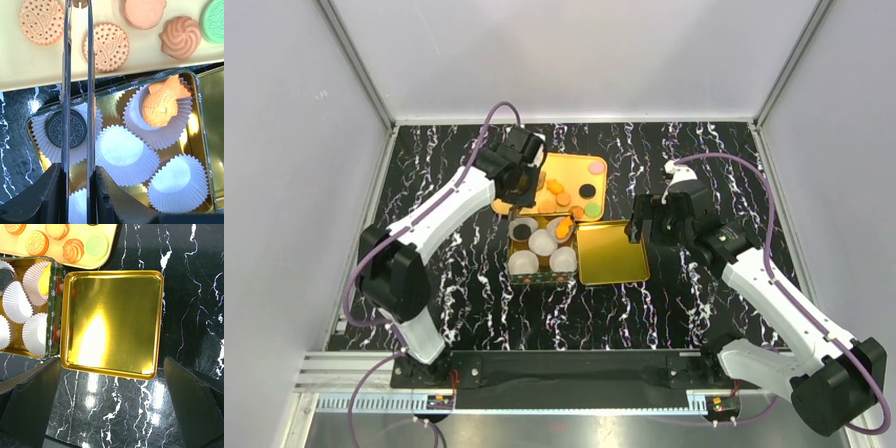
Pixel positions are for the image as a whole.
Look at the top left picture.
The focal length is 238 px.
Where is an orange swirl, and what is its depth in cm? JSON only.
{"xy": [180, 37], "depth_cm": 23.7}
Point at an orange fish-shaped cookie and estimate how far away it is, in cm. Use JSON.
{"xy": [165, 102], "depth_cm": 24.4}
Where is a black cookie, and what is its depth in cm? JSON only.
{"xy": [54, 129], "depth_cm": 26.7}
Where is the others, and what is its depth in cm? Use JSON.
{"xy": [124, 147], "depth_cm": 27.2}
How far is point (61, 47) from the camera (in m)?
0.26
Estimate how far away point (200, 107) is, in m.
0.22
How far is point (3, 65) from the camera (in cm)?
26.2
